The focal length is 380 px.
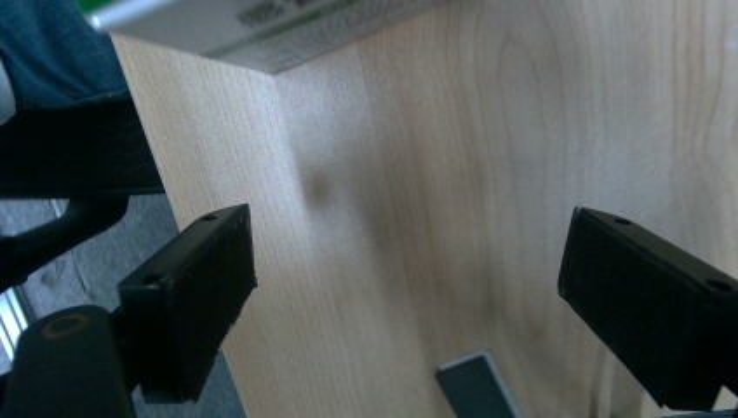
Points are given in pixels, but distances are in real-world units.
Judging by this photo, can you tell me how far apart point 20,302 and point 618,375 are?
3.825 feet

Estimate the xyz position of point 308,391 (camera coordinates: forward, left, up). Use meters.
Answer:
(0.156, 0.025, -0.075)

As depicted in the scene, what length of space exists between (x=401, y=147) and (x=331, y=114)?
0.03m

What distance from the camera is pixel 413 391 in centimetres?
15.2

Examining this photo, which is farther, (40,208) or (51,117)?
(40,208)

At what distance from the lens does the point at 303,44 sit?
0.307ft

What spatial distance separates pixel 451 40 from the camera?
117 millimetres

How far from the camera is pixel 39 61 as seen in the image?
204 mm

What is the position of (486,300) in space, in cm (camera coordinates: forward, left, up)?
(13.9, -4.4, -3.4)

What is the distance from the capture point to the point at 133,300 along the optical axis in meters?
0.06

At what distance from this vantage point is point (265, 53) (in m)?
0.09

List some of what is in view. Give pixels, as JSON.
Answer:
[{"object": "box", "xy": [261, 26]}]

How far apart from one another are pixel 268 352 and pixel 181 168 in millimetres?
79

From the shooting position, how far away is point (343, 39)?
10.8 cm

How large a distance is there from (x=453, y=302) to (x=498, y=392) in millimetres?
42

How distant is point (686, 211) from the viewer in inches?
4.94

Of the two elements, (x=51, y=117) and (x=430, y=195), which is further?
(x=51, y=117)
